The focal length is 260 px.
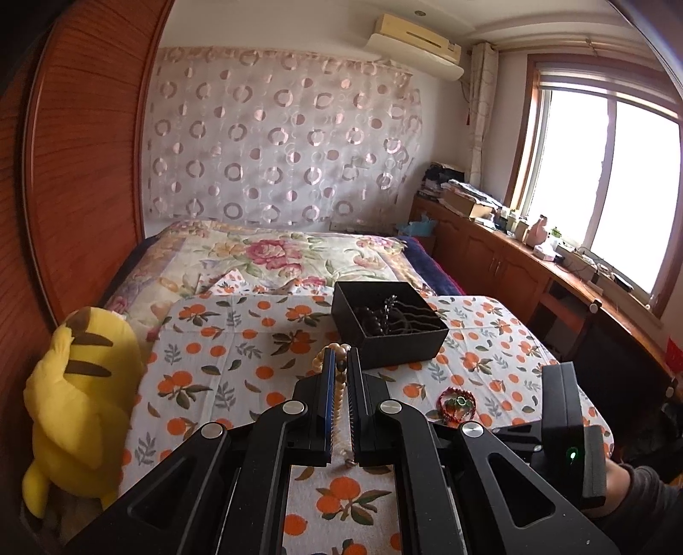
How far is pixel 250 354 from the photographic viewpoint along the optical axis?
1.035ft

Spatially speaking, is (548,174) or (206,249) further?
(548,174)

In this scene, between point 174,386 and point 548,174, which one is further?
point 548,174

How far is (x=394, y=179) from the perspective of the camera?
2.153 m

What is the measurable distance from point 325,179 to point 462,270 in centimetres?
129.8

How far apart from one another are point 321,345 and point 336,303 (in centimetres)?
7.0

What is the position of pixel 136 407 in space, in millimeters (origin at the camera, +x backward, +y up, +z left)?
(-201, -128, 224)

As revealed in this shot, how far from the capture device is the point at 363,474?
0.204 meters

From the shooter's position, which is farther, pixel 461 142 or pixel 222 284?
pixel 461 142

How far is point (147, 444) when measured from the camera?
0.172m

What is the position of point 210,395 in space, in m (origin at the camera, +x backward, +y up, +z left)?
(-0.247, -0.116, 0.144)

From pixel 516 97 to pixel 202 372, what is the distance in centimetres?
262.0

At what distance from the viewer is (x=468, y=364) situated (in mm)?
360

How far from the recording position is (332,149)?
1.912m

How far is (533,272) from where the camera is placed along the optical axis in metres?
1.199

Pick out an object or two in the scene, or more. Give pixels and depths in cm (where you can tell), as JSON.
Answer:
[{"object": "cream pearl necklace", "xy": [337, 393]}, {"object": "floral bed", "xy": [265, 256], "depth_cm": 115.8}, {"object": "black open box", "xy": [384, 316], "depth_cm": 38.9}, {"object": "wooden wardrobe", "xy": [77, 150]}, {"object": "yellow plush toy", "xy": [81, 401]}]

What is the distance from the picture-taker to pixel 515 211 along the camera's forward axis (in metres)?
1.680

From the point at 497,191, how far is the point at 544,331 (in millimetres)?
1206
